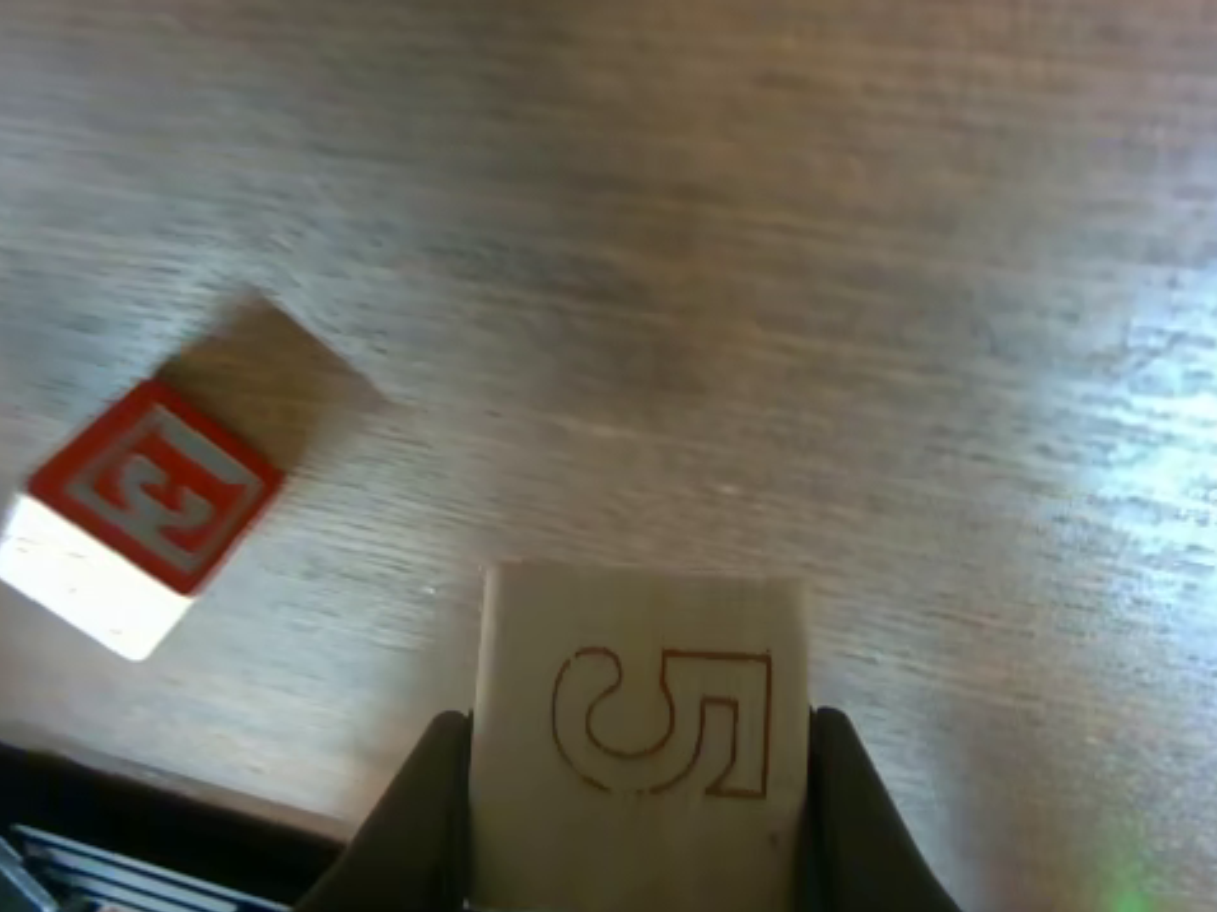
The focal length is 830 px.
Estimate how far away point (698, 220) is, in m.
0.100
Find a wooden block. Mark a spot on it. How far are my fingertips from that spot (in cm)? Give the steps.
Where the fingertips would meet: at (594, 759), depth ≈ 9.5 cm
Wooden block: at (640, 712), depth ≈ 7.2 cm
Forward = object depth − fingertip depth = 7.2 − 9.5 = -2.3 cm
Right of the fingertips ≈ 0.4 cm
Down from the fingertips ≈ -1.2 cm
Distance = √(forward² + right² + down²) = √((-2.3)² + 0.4² + (-1.2)²) = 2.6 cm
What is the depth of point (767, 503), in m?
0.125
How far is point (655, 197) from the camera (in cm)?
10.0
